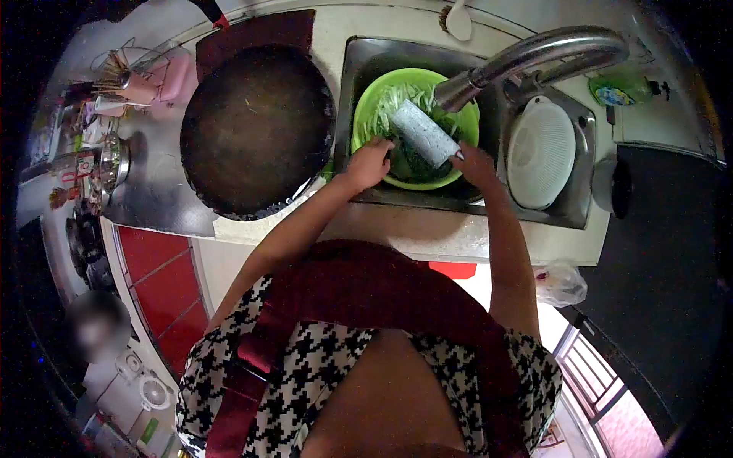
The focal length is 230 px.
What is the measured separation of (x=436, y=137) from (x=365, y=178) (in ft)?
0.736

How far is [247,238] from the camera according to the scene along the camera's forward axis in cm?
49.1

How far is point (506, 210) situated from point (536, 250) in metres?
0.263

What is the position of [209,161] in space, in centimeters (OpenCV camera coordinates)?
(-36.0, -15.5, 40.2)

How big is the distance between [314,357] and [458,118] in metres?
0.605

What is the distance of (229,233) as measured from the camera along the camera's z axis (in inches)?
19.35

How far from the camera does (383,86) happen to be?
49.6 centimetres

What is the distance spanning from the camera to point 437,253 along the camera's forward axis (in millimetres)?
501

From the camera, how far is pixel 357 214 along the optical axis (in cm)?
47.4

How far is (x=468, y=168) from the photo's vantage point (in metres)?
0.444

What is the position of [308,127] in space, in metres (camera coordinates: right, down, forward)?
(-0.121, -0.195, 0.391)

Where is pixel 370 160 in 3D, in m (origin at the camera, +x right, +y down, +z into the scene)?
(-0.007, -0.131, 0.413)

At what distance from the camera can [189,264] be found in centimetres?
113.7

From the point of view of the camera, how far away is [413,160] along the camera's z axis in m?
0.543

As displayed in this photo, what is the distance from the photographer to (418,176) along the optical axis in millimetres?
551

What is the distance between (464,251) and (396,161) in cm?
27.3
